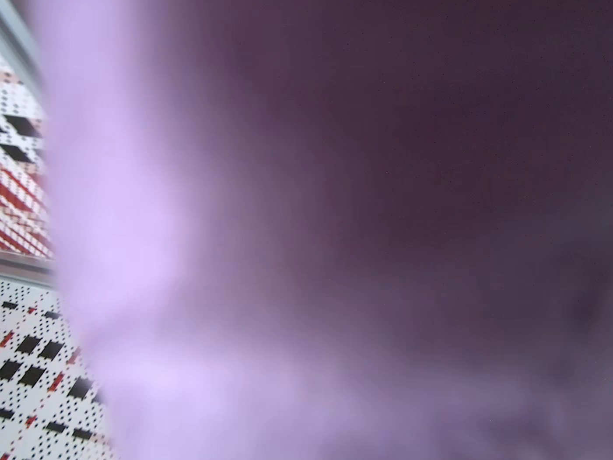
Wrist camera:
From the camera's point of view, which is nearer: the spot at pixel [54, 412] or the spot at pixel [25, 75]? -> The spot at pixel [25, 75].
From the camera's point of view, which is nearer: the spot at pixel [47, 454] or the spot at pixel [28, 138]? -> The spot at pixel [28, 138].
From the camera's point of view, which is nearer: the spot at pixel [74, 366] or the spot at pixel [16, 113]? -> The spot at pixel [16, 113].
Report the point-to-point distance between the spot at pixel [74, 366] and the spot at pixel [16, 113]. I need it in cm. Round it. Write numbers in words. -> Thirty-three centimetres.
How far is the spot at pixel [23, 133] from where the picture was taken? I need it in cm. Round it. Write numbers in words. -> Twenty-seven centimetres.
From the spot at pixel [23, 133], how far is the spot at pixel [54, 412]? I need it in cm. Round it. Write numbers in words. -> Thirty-three centimetres.
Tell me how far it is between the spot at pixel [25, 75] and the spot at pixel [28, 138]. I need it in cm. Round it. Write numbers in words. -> Eleven centimetres.
